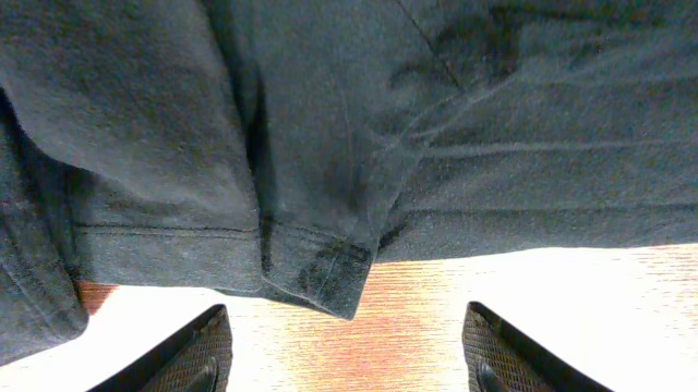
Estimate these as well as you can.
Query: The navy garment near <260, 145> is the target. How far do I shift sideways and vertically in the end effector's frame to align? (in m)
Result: 0.031 m to the left / 0.033 m up.
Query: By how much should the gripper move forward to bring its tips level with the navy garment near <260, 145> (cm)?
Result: ~5.0 cm.
